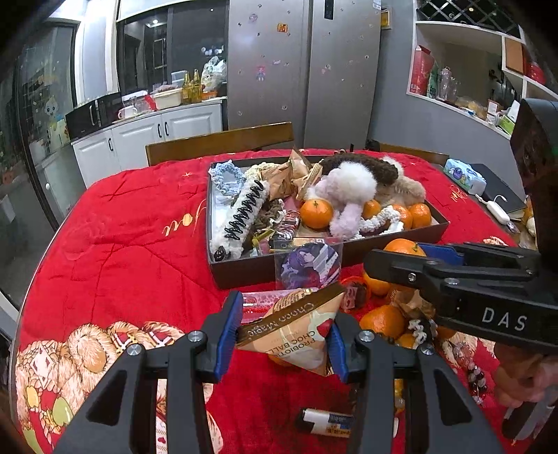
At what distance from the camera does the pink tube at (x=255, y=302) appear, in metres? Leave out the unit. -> 0.167
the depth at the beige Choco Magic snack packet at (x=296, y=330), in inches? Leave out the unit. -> 3.4
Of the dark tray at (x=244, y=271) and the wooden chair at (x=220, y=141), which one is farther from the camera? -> wooden chair
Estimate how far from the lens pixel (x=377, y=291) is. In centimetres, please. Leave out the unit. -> 18.9
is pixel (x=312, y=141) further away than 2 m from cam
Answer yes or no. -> No
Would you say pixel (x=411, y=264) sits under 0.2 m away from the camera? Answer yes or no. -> Yes
